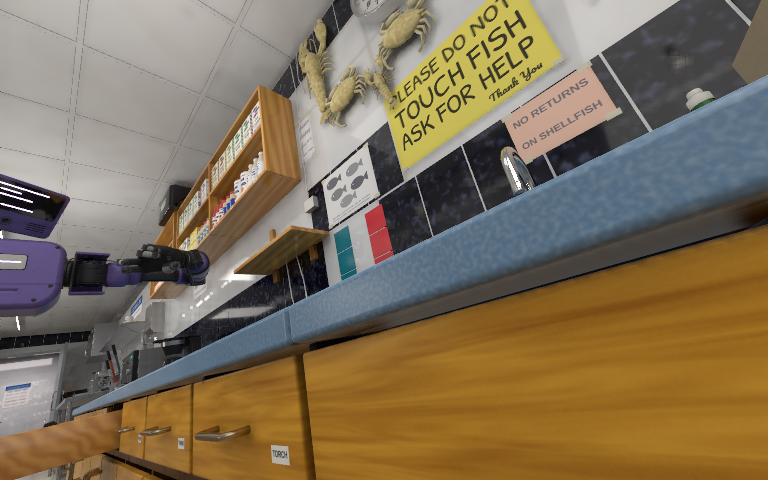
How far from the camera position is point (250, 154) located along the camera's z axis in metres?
1.73

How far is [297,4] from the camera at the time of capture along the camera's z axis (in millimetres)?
1559

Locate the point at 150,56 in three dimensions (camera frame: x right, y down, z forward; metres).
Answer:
(-1.316, -1.034, 1.642)

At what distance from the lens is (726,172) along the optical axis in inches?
4.60

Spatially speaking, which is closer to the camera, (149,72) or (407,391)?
(407,391)

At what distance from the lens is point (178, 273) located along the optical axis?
184.0 centimetres

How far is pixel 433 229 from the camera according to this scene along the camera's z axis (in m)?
0.97

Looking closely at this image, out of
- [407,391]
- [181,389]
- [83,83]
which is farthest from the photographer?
[83,83]

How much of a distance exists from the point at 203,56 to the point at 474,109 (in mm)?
1687

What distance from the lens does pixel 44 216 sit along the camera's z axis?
1464 mm

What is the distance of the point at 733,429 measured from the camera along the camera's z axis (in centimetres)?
11.8

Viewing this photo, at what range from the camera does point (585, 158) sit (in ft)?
2.29

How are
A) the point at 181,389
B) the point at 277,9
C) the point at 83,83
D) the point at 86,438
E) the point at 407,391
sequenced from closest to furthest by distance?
the point at 407,391, the point at 181,389, the point at 86,438, the point at 277,9, the point at 83,83

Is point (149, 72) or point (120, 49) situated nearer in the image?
point (120, 49)

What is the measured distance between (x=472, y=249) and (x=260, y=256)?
139.5 cm

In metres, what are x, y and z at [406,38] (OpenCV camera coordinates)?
(0.086, -0.771, 1.115)

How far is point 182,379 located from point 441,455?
1.881 ft

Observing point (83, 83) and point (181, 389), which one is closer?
point (181, 389)

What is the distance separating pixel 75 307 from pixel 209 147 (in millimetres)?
5197

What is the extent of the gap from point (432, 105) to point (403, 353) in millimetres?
991

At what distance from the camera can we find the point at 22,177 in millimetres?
2239

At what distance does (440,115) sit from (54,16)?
75.60 inches

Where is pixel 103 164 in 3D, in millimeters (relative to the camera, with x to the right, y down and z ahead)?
(-2201, -592, 2287)
